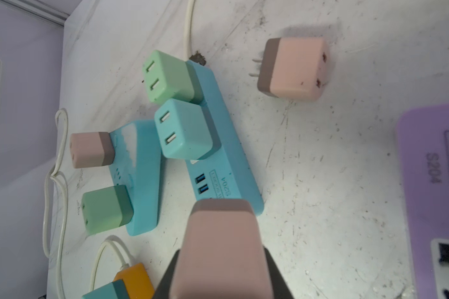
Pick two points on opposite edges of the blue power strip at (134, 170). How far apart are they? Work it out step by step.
Actual span ≈ 13.0 cm
Edges: (133, 235), (136, 120)
Apparent span = √((136 - 133)² + (235 - 120)²) = 115 px
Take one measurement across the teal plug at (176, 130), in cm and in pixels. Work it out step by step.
Actual span ≈ 4.0 cm
Edges: (158, 135), (206, 123)
Apparent span = √((206 - 158)² + (135 - 123)²) = 49 px
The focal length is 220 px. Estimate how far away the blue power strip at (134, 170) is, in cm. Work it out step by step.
Distance from the camera = focal length · actual span / apparent span = 220 · 13.0 / 115 = 24.9 cm
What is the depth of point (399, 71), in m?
0.143
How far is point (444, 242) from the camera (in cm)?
10.3
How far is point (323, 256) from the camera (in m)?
0.162
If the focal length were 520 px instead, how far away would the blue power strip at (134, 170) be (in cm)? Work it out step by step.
Distance from the camera = focal length · actual span / apparent span = 520 · 13.0 / 115 = 58.8 cm
